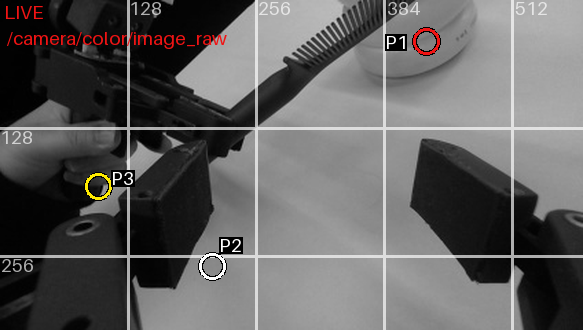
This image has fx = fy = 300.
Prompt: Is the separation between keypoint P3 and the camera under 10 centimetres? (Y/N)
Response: N

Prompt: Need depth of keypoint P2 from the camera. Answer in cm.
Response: 23.1 centimetres

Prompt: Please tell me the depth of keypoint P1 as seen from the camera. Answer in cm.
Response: 22.9 centimetres

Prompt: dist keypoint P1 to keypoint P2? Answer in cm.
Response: 24.0 centimetres

